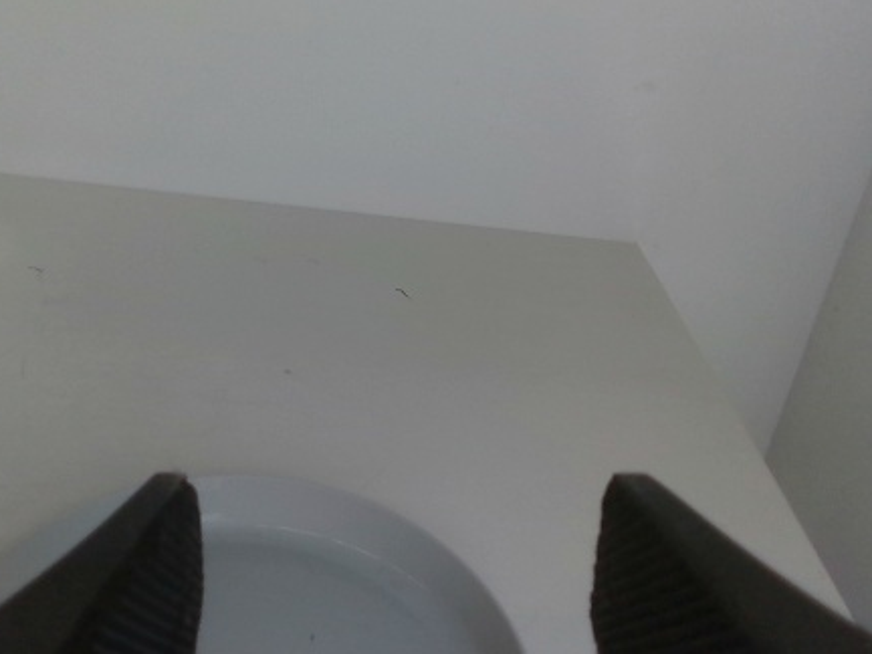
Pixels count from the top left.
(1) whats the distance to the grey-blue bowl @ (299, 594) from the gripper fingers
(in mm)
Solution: 220
